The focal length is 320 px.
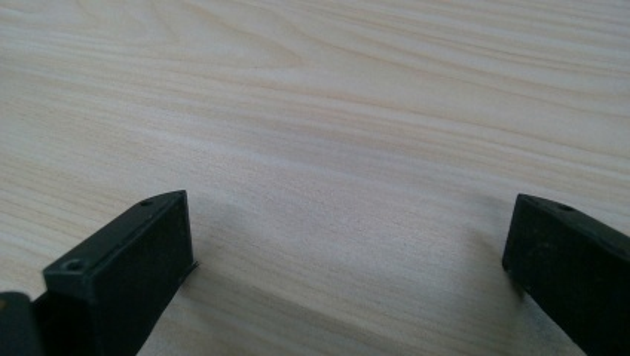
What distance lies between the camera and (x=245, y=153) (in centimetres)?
11.6

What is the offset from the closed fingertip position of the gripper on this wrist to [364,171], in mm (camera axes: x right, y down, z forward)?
(9, -9, 0)

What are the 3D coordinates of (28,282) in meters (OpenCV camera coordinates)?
(-0.085, 0.031, 0.096)

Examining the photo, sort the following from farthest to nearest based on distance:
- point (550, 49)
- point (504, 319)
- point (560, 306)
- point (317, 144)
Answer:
point (550, 49)
point (317, 144)
point (504, 319)
point (560, 306)

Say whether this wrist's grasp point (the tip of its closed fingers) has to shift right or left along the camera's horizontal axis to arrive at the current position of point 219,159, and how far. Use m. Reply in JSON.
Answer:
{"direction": "left", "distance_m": 0.043}

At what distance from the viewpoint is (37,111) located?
124 mm

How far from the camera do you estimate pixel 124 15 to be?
148 mm

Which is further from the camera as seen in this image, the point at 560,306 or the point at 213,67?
the point at 213,67

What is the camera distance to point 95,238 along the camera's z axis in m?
0.059

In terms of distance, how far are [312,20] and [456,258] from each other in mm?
117

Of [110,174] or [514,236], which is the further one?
[110,174]

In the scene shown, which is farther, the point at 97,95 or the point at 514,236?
the point at 97,95

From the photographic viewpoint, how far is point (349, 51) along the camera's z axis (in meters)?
0.138

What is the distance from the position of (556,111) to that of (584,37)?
1.86 inches

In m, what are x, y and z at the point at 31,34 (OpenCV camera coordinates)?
(-0.126, -0.064, 0.143)

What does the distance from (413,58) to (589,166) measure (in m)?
0.076

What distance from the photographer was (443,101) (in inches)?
4.96

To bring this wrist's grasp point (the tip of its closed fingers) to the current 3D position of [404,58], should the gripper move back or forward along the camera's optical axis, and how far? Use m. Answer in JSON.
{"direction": "forward", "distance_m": 0.023}

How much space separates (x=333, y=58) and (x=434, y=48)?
4.4 cm

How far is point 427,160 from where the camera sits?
0.114 meters

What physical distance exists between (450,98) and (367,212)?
0.196 feet

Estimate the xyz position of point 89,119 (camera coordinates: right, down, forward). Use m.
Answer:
(-0.086, -0.022, 0.123)

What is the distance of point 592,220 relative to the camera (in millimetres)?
66

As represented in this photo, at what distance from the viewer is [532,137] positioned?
11.9cm

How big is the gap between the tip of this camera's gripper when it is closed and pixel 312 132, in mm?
26

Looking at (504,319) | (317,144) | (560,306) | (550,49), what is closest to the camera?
(560,306)

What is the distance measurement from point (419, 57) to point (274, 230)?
0.312 ft
